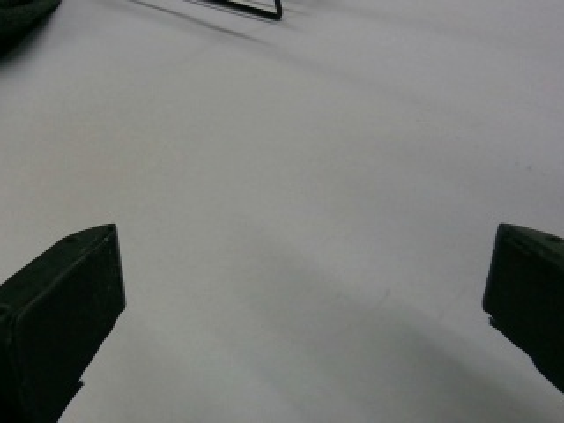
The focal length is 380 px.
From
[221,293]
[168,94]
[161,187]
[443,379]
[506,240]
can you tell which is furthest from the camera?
[168,94]

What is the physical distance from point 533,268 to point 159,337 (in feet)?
0.402

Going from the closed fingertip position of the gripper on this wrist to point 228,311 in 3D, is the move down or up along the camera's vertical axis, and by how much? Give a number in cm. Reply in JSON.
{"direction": "down", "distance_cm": 3.2}

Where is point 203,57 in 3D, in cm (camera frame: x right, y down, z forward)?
(-5.4, -10.6, 26.0)

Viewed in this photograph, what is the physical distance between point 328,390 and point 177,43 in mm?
256

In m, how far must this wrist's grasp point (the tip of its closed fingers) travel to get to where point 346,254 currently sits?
0.044

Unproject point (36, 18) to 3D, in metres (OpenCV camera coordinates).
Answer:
(-0.230, -0.180, 0.346)

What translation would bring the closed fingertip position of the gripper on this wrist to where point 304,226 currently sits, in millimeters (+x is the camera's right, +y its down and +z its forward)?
(5, 0, 49)

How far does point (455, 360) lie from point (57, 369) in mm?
111

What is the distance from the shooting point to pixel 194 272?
0.519 ft

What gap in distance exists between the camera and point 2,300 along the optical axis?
0.192ft

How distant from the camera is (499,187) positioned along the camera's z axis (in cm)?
15.6

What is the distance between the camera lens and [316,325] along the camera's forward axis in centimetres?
13.6

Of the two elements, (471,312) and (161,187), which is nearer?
(471,312)

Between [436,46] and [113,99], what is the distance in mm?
202

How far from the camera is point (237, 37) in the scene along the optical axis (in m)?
0.266

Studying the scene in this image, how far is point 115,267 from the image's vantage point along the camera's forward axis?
85 mm

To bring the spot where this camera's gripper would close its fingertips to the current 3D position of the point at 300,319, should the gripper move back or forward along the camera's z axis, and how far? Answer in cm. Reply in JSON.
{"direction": "forward", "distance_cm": 2.5}

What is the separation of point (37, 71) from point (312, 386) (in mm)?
319

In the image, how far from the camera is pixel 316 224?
0.529 feet

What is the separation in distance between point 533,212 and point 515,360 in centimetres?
5.8

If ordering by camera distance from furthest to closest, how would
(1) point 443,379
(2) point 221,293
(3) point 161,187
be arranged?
(3) point 161,187 → (2) point 221,293 → (1) point 443,379

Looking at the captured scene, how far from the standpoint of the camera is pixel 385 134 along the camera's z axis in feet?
0.606

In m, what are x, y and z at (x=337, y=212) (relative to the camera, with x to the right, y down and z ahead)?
(0.023, 0.000, 0.163)

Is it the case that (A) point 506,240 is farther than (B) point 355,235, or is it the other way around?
(B) point 355,235

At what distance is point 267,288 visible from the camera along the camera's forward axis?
0.148 m

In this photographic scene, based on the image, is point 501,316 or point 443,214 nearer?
point 501,316
